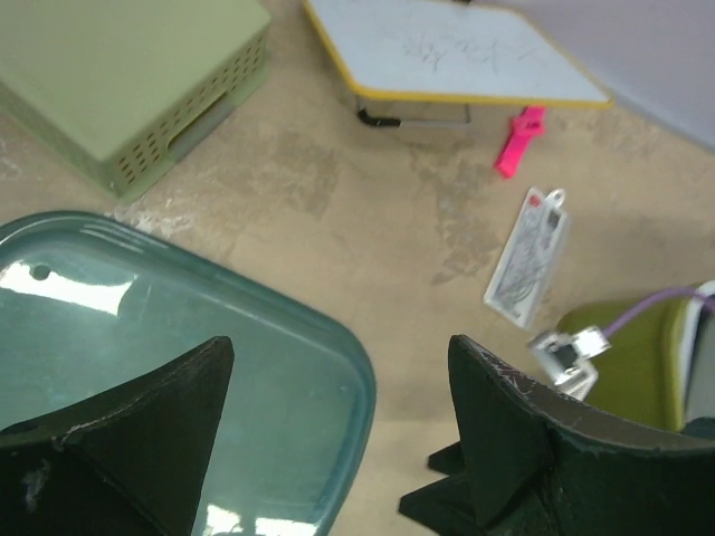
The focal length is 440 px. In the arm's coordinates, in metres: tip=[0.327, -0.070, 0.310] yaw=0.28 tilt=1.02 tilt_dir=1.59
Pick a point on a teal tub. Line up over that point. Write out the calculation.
Teal tub: pixel (223, 313)
Spot straight below the gripper: (233, 335)
Gap right in the picture ≈ -0.010 m
Gap up in the picture ≈ 0.020 m
Picture right, in the arm's axes = (cos(yaw), sin(yaw)) = (cos(0.28), sin(0.28)) = (0.961, 0.276)
Picture up, in the arm's axes = (-sin(yaw), cos(yaw)) = (-0.276, 0.961)
Move = gap right × picture right + gap up × picture up = -0.010 × (0.961, 0.276) + 0.020 × (-0.276, 0.961) = (-0.015, 0.016) m
Goal = tip + move = (0.327, -0.070) + (-0.015, 0.016) = (0.312, -0.054) m
Length of the move = √((-0.015)² + 0.016²) = 0.022 m
Lined up already (within 0.02 m)? 0.022 ≥ 0.02, so no
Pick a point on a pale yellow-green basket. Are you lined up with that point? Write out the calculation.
Pale yellow-green basket: pixel (123, 78)
Spot straight below the gripper: (233, 335)
Gap right in the picture ≈ -0.098 m
Gap up in the picture ≈ 0.190 m
Picture right, in the arm's axes = (cos(yaw), sin(yaw)) = (cos(0.28), sin(0.28)) = (0.961, 0.276)
Picture up, in the arm's axes = (-sin(yaw), cos(yaw)) = (-0.276, 0.961)
Move = gap right × picture right + gap up × picture up = -0.098 × (0.961, 0.276) + 0.190 × (-0.276, 0.961) = (-0.147, 0.156) m
Goal = tip + move = (0.327, -0.070) + (-0.147, 0.156) = (0.180, 0.086) m
Length of the move = √((-0.147)² + 0.156²) = 0.214 m
Lined up (within 0.02 m)? 0.214 ≥ 0.02, so no
